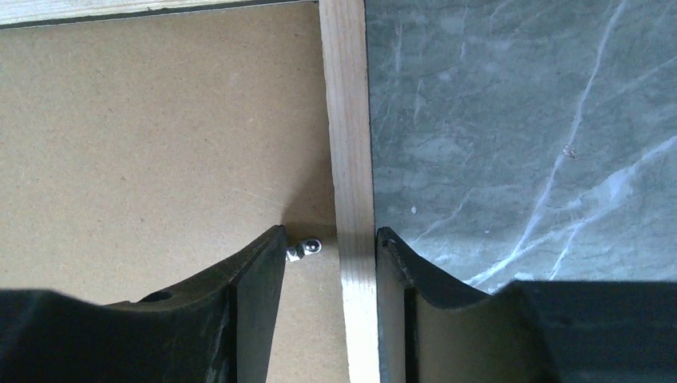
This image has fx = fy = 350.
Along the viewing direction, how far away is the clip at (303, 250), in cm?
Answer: That's 15.5 cm.
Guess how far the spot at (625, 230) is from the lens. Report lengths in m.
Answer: Estimated at 0.150 m.
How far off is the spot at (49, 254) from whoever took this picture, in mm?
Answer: Approximately 168 mm.
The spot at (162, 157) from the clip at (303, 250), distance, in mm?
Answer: Roughly 74 mm in a straight line.
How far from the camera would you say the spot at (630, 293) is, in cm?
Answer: Roughly 3.3 cm from the viewpoint.
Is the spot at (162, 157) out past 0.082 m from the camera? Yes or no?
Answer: Yes.
